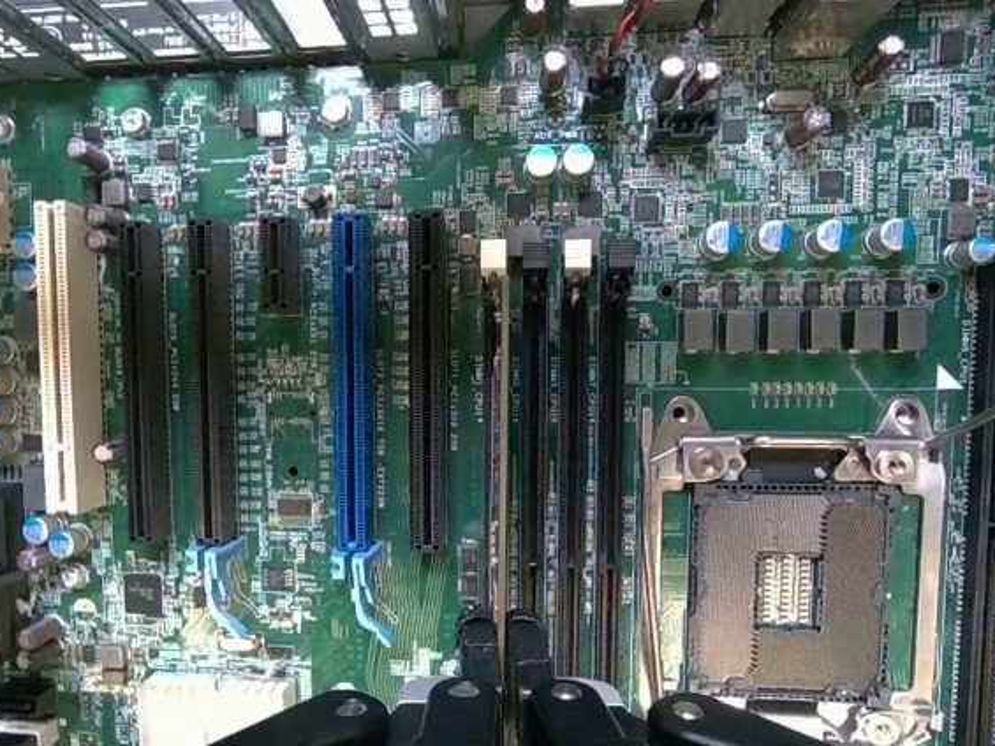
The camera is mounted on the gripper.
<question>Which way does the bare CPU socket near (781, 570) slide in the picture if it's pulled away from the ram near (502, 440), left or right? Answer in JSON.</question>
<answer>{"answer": "right"}</answer>
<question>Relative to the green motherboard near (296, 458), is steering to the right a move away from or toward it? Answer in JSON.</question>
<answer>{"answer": "away from"}</answer>
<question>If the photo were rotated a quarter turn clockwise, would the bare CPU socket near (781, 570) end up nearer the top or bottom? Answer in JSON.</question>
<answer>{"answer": "bottom"}</answer>
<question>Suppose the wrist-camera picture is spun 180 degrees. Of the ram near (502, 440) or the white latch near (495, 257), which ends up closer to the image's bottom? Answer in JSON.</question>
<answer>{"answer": "the white latch"}</answer>
